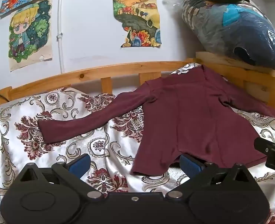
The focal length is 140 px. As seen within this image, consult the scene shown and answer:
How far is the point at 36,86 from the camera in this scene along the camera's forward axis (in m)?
0.491

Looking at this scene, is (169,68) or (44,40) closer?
(44,40)

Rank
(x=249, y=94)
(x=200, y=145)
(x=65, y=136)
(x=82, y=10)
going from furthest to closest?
(x=82, y=10) > (x=249, y=94) > (x=65, y=136) > (x=200, y=145)

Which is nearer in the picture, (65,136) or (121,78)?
(65,136)

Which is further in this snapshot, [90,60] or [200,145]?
[90,60]

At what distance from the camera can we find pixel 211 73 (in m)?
0.559

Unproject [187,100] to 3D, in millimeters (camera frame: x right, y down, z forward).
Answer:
(187, -46, 492)

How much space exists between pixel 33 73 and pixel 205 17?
34.16 inches

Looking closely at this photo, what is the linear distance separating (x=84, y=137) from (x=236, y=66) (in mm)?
706

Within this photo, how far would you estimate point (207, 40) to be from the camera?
562 millimetres

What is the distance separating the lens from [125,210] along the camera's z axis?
0.049 metres

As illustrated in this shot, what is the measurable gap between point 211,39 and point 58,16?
74.5 centimetres

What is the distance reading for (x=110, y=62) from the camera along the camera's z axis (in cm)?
64.9

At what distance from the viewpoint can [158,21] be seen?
2.168 ft

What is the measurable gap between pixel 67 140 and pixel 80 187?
1.169ft

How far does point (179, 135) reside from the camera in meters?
0.363

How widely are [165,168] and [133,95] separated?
33.9cm

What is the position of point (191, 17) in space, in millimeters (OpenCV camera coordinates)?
(285, -498, 564)

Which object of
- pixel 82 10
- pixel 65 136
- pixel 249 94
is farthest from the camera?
pixel 82 10

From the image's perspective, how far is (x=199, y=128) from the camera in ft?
1.203

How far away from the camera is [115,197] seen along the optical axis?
59 mm

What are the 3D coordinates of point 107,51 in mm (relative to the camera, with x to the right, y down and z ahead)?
(-146, -302, 628)

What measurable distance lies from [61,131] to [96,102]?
0.221 metres
